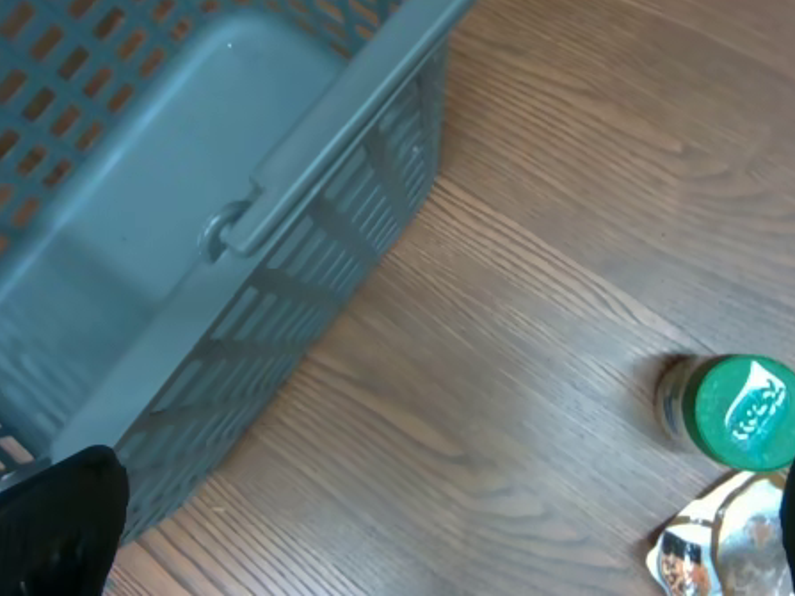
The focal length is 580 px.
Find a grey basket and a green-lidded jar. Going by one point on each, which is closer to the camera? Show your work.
Grey basket: at (155, 118), depth ≈ 44.5 cm
Green-lidded jar: at (731, 399), depth ≈ 32.3 cm
Comparison: 32.3 < 44.5
Closer: green-lidded jar
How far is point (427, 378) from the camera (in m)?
0.428
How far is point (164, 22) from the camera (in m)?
0.423
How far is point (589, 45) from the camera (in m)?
0.460
